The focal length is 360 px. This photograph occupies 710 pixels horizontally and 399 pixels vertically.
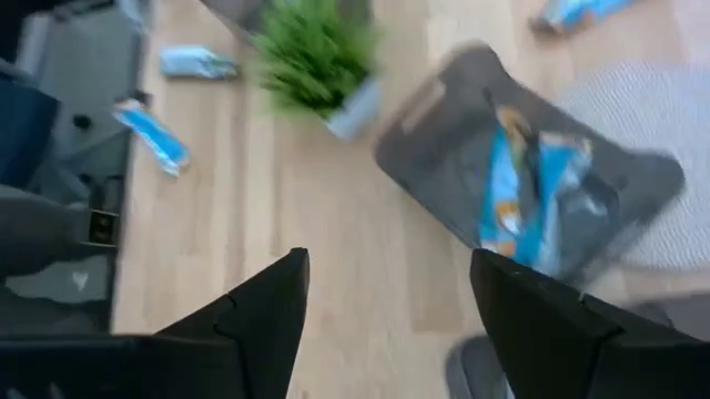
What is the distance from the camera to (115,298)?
0.452 metres

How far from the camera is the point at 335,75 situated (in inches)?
12.29

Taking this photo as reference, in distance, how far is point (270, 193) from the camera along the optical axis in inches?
16.81

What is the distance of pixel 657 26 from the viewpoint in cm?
35.3

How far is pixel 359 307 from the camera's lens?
367 millimetres

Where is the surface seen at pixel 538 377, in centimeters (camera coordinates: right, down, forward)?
(3.8, 3.7, 7.4)

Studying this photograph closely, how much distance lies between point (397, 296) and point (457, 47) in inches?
11.20

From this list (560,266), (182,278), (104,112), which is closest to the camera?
(560,266)

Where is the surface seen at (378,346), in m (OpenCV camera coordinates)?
(0.022, 0.143, 0.353)

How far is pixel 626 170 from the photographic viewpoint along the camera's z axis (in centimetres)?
27.8

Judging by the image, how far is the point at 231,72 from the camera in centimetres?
48.0

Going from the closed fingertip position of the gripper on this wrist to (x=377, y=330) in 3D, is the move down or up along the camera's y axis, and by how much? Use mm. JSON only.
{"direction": "down", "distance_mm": 110}

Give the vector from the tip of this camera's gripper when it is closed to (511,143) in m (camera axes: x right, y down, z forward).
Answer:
(0.130, -0.071, 0.214)

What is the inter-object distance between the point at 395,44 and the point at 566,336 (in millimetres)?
421

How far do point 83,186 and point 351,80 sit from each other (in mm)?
1637

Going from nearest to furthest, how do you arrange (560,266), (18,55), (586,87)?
(560,266) → (586,87) → (18,55)

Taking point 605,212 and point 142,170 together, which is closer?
point 605,212

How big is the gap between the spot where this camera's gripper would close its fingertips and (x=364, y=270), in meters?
0.271

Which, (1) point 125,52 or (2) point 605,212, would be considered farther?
(1) point 125,52

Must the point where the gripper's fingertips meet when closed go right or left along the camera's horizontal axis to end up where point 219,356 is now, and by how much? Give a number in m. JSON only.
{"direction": "left", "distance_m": 0.030}

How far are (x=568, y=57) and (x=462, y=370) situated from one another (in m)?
0.332

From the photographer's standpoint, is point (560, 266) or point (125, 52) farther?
point (125, 52)

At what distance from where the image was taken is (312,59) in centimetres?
30.7

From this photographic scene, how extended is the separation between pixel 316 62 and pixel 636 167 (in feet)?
0.870

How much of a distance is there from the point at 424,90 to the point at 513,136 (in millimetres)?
92

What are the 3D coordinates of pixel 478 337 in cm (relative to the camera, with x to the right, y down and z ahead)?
(11.3, 12.6, 33.0)

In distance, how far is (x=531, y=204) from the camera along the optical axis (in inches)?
12.58
